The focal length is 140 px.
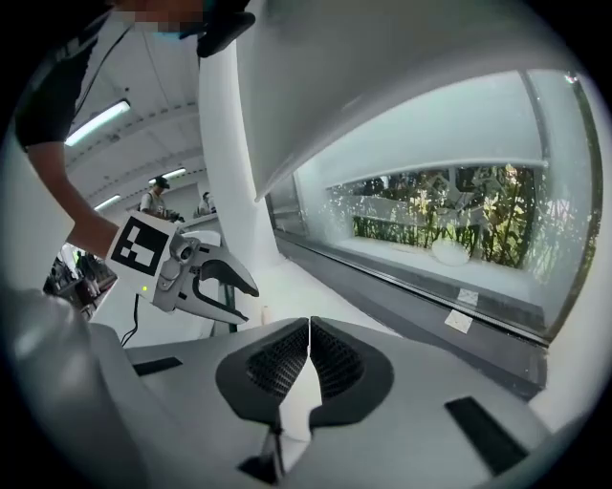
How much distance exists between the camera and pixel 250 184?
0.663m

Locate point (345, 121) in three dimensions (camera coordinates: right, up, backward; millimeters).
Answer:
(51, 160, -152)

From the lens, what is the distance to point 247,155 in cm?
61.7

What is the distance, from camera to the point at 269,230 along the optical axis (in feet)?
2.451

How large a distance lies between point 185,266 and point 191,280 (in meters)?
0.019

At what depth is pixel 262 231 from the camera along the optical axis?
0.736 m

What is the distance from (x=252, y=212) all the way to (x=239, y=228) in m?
0.108

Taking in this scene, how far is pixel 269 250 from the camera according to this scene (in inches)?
30.26

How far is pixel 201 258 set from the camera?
0.565 ft

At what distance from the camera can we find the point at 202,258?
17.4cm

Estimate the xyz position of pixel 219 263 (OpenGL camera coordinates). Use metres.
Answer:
(-0.130, -0.028, -0.195)

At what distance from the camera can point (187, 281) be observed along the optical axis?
5.98 inches

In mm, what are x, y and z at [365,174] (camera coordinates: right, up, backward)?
(251, 299, -556)

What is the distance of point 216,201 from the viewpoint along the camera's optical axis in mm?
634
